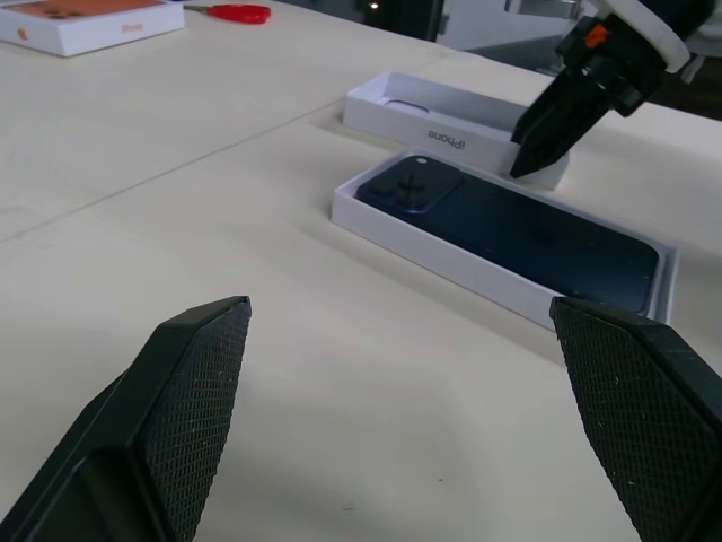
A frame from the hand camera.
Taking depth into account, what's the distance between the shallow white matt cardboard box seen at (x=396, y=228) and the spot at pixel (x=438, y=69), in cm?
roughly 41.1 centimetres
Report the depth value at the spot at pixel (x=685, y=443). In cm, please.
roughly 6.1 centimetres
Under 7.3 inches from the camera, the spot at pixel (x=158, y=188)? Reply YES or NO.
NO
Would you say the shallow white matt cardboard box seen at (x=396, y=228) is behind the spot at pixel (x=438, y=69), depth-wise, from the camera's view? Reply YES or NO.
NO
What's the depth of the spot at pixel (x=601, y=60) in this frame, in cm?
roughly 25.7 centimetres
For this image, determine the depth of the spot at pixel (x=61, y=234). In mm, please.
roughly 227 millimetres
